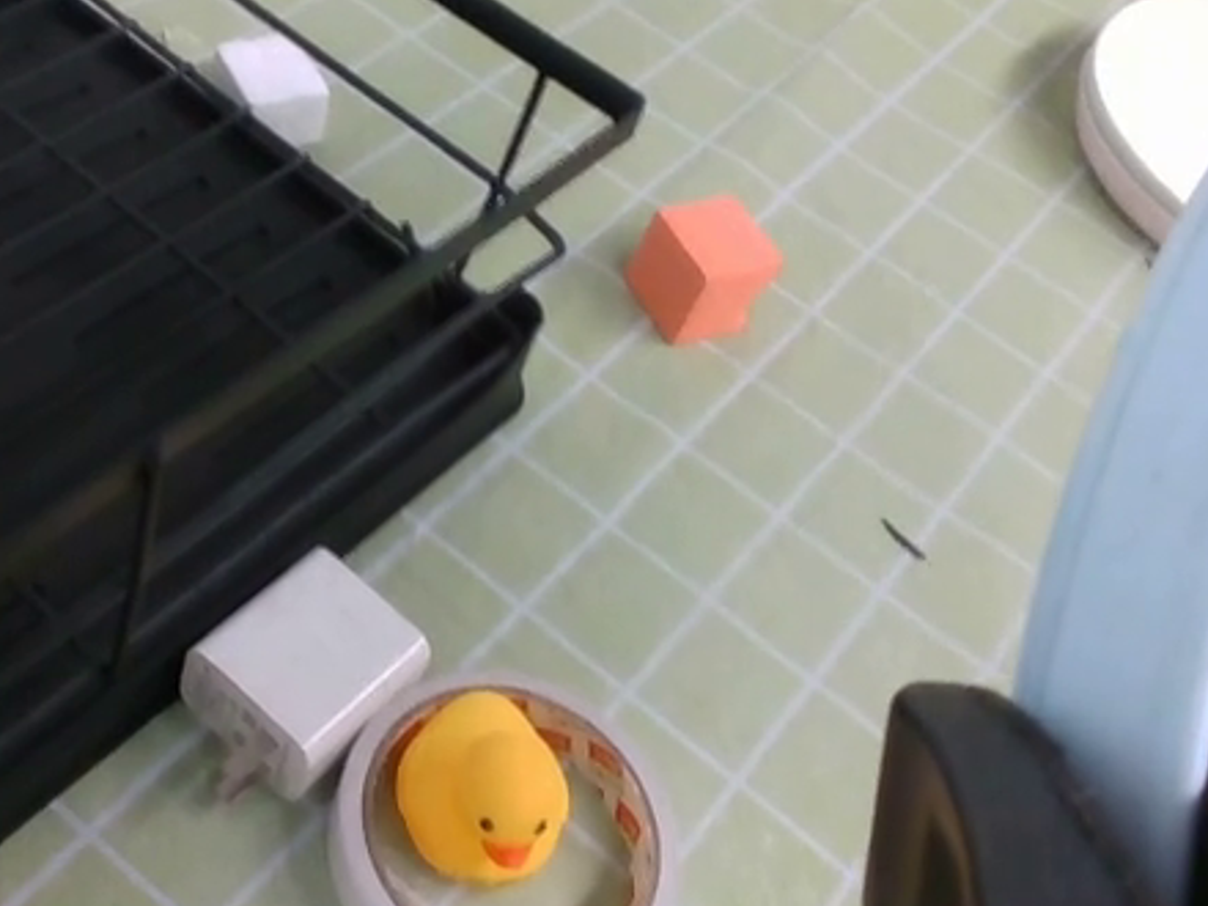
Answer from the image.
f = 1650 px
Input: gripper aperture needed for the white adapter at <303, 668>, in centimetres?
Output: Around 6 cm, I'd say.
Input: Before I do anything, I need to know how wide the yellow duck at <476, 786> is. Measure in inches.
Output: It measures about 2 in.
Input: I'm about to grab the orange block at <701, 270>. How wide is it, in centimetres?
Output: Around 5 cm, I'd say.
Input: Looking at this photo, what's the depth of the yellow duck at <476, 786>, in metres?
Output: Somewhere near 0.44 m.
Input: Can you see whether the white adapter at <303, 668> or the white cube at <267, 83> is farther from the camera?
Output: The farther one is the white cube.
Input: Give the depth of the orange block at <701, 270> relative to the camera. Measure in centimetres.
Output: It's roughly 60 cm from the lens.
